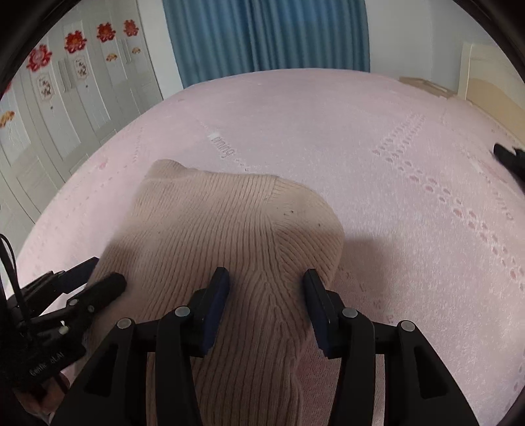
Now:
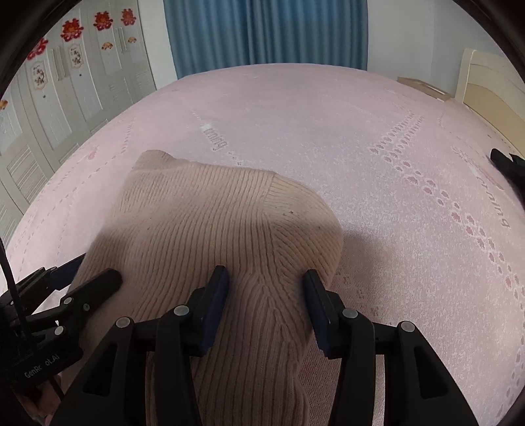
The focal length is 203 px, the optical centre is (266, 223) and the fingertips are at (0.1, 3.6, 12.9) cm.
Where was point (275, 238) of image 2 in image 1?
[276, 236]
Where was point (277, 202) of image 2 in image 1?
[279, 203]
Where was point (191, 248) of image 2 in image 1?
[196, 251]
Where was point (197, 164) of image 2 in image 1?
[205, 173]
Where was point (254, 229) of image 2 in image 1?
[257, 229]
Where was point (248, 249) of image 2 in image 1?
[251, 248]
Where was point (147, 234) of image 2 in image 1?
[157, 238]
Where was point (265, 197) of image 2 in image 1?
[268, 199]
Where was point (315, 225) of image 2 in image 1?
[315, 222]
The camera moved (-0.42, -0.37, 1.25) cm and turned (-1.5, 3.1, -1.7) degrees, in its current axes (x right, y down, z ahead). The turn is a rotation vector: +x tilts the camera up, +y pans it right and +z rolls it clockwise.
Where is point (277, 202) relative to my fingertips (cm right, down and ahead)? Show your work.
Same point in image 1: (279, 203)
Lens distortion: small
Corrected for the turn = (279, 203) rotated by (1.5, -3.1, 1.7) degrees = (269, 198)
Shift in x = 269 - 277 = -8 px, too small to triangulate
Estimated depth ≈ 14.9 cm
Right of the camera = (x - centre x) · depth / focal length = (277 - 266) · 14.9 / 203 = 0.8 cm
Down from the camera = (y - centre y) · depth / focal length = (202 - 223) · 14.9 / 203 = -1.5 cm
From the fingertips = (right, down, depth) - fingertips = (0.8, -1.5, 14.9) - (0.1, 3.6, 12.9) = (0.7, -5.1, 2.0) cm
Between the fingers? no
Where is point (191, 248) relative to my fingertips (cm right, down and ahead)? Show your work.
Same point in image 1: (196, 251)
Lens distortion: small
Corrected for the turn = (196, 251) rotated by (1.5, -3.1, 1.7) degrees = (183, 244)
Shift in x = 183 - 191 = -8 px, too small to triangulate
Estimated depth ≈ 12.7 cm
Right of the camera ≈ -4.9 cm
Down from the camera ≈ 1.7 cm
From the fingertips = (right, down, depth) - fingertips = (-4.9, 1.7, 12.7) - (0.1, 3.6, 12.9) = (-5.0, -1.9, -0.2) cm
Between the fingers? no
